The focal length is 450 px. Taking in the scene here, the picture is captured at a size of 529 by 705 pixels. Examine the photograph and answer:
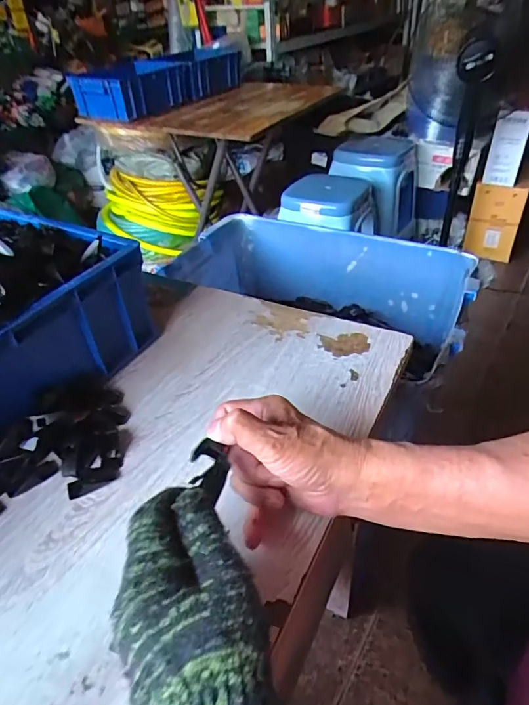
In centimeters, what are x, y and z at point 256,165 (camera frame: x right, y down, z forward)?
(-3.6, -88.6, 212.5)

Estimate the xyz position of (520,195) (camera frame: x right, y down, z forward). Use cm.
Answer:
(110.4, -67.9, 193.4)

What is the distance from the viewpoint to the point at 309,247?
0.910 meters

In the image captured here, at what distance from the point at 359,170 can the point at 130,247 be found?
60.48 inches

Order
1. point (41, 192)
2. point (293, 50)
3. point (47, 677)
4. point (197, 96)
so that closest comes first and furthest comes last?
point (47, 677) < point (197, 96) < point (41, 192) < point (293, 50)

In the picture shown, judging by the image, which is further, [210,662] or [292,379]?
[292,379]

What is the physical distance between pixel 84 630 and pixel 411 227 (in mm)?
2081

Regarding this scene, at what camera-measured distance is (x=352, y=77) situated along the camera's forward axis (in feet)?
8.152

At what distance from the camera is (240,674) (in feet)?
0.745

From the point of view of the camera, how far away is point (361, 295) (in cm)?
91.0

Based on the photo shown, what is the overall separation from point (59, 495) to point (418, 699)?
2.888 ft

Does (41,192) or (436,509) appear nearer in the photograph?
(436,509)

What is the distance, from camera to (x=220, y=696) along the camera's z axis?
0.221 meters

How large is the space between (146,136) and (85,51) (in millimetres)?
1020

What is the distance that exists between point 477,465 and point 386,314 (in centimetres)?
63.3

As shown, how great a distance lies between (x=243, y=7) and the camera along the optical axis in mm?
1894

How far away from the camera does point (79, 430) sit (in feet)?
1.459

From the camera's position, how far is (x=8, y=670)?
298mm

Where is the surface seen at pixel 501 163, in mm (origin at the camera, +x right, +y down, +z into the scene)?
(995, -791, 1878)

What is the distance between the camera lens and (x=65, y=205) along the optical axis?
2172mm

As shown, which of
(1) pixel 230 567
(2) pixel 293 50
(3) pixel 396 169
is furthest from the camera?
(2) pixel 293 50

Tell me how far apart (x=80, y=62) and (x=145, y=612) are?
2846 millimetres

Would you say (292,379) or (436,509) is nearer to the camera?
(436,509)
